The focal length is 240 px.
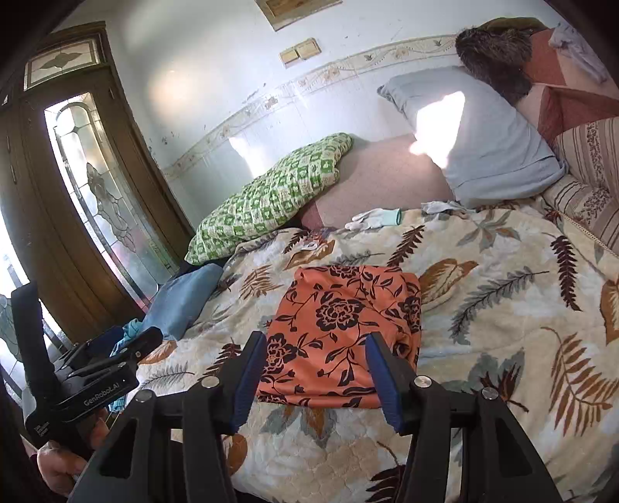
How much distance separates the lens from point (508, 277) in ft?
1.032

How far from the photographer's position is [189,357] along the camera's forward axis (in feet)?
1.557

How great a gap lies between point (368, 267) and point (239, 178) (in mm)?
1011

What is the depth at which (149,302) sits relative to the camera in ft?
3.511

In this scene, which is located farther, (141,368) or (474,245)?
(141,368)

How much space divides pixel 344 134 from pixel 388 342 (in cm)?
82.8

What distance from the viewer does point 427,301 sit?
0.376 m

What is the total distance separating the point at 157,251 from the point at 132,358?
1.283m

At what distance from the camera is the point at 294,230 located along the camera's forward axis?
0.802m

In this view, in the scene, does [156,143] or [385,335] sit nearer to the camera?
[385,335]

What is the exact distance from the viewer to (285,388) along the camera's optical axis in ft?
0.938

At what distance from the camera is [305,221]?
81.9 centimetres

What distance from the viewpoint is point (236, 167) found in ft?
3.653

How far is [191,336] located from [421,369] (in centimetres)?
55.4

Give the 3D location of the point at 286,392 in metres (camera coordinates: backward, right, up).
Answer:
(-0.286, -0.036, -0.160)

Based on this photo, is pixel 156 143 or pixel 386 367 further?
pixel 156 143

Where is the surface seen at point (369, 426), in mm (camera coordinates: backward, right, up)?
(-240, 68, -189)

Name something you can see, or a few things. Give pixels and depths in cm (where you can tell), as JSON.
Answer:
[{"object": "glazed wooden door", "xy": [97, 201]}, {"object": "leaf-patterned blanket", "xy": [503, 310], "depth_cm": 27.5}]
